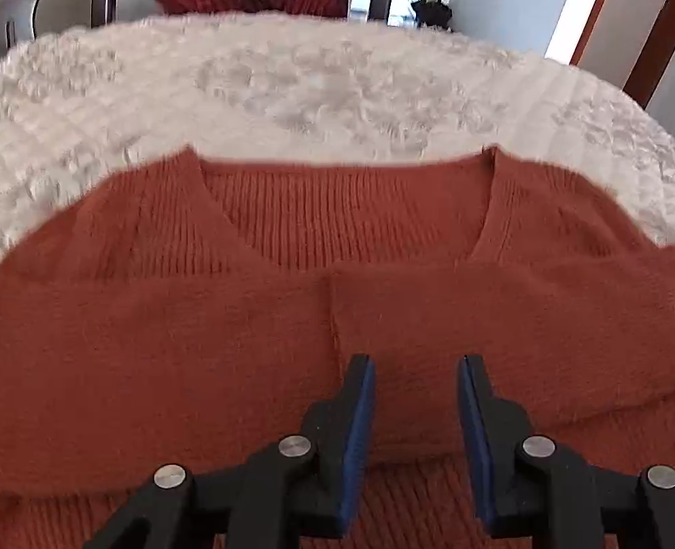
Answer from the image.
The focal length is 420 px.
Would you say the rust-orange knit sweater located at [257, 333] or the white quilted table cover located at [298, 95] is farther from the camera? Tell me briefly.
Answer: That's the white quilted table cover.
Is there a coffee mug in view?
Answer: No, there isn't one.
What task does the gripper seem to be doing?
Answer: It seems to be folding a piece of clothing.
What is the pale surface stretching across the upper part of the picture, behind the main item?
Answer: It is a white quilted cover with a raised, textured pattern.
